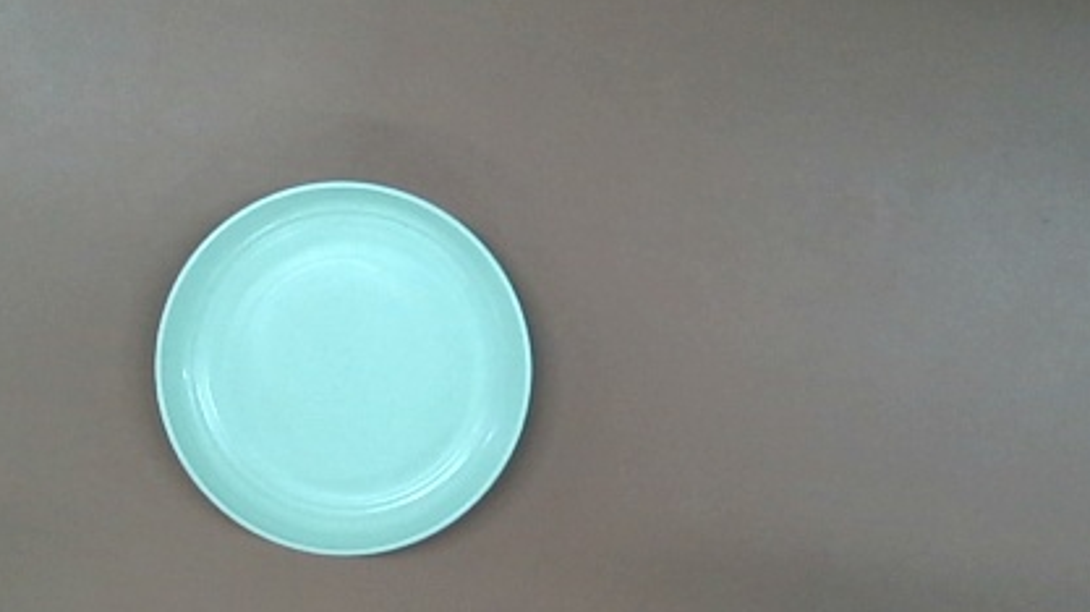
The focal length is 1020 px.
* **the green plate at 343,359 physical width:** 0.197 meters
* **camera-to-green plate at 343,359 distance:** 0.552 meters
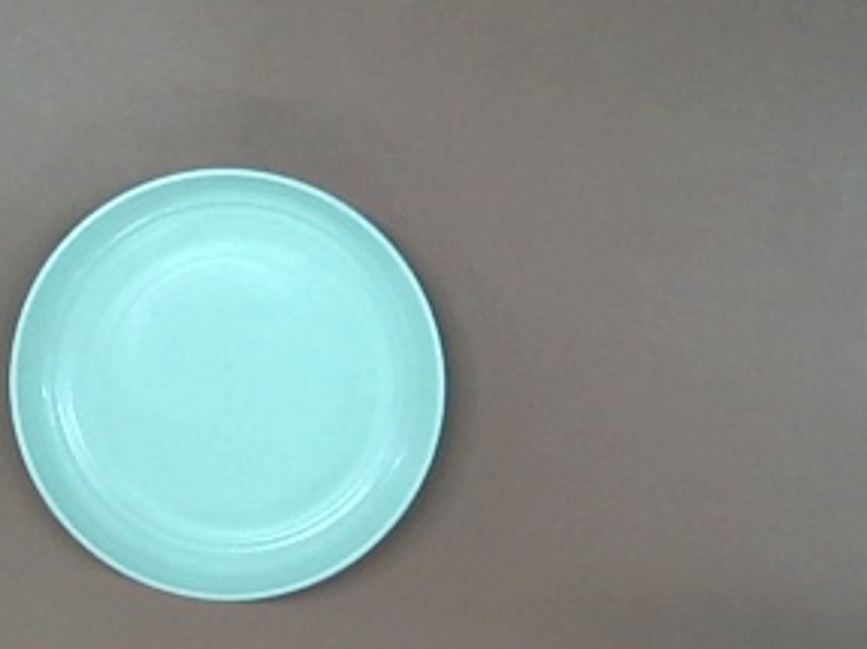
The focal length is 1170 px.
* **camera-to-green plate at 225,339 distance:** 0.551 meters
